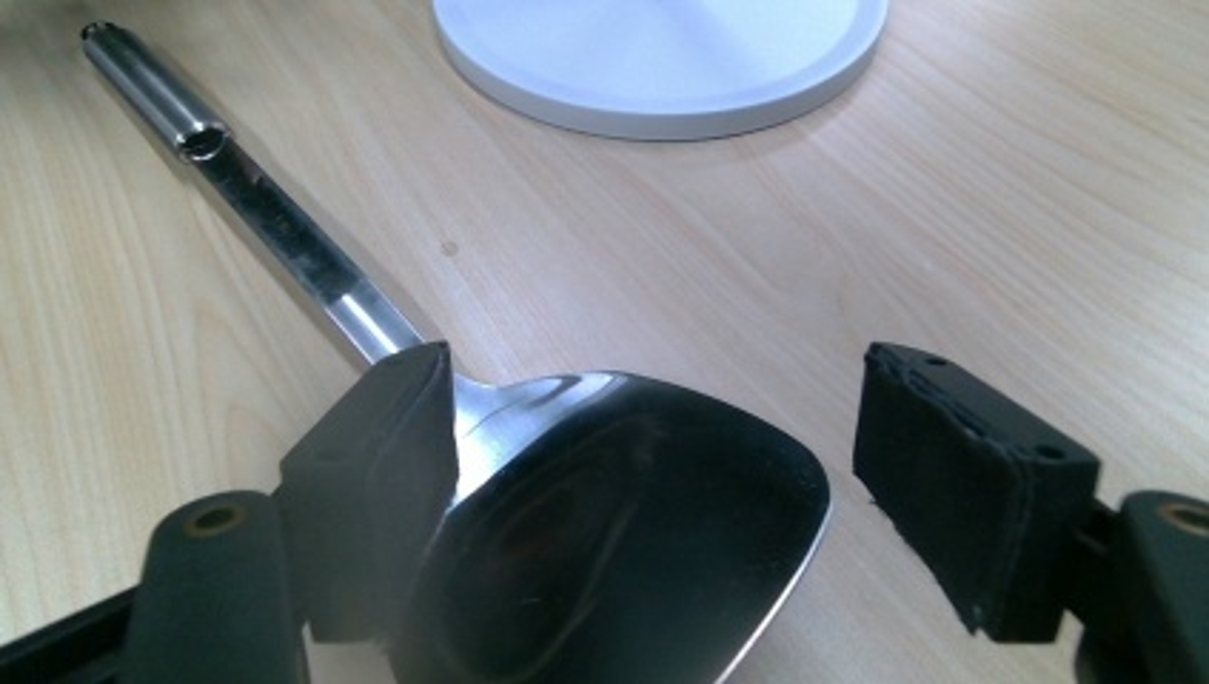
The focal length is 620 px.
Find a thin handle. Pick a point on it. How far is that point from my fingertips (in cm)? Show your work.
Where the fingertips would meet: at (652, 377), depth: about 11.2 cm
Thin handle: at (186, 123), depth: about 23.2 cm
Forward = object depth - fingertip depth = 23.2 - 11.2 = 12.0 cm
Right of the fingertips: about -16.6 cm
Down from the fingertips: about -8.9 cm
Distance = sqrt(forward^2 + right^2 + down^2) = sqrt(12.0^2 + (-16.6)^2 + (-8.9)^2) = 22.3 cm
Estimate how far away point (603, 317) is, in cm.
19.8
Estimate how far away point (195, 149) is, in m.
0.226
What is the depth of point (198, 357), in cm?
19.1
